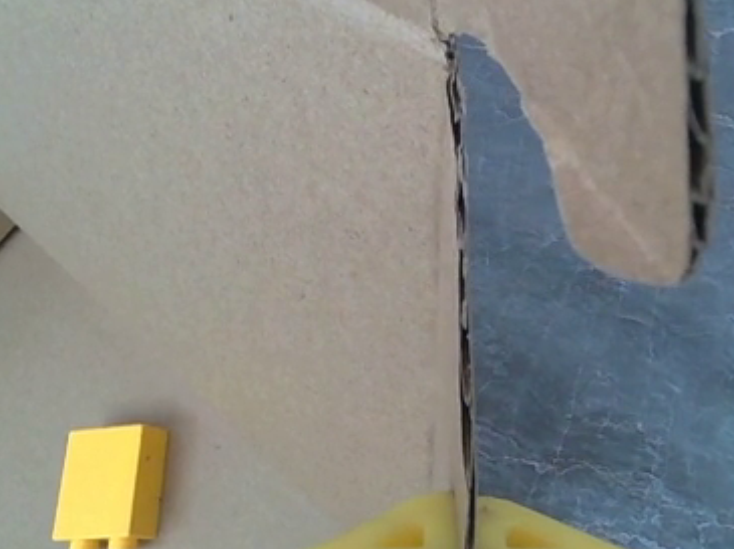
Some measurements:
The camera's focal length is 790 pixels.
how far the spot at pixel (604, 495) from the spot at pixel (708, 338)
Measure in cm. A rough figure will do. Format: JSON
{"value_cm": 6}

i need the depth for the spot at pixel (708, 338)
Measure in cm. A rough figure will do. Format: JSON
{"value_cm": 24}

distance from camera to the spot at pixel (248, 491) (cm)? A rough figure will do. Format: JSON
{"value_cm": 29}

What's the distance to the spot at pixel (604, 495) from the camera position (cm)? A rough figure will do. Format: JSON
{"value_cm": 24}

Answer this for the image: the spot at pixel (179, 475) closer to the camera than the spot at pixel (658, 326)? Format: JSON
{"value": false}

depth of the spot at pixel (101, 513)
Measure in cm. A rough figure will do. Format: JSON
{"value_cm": 29}

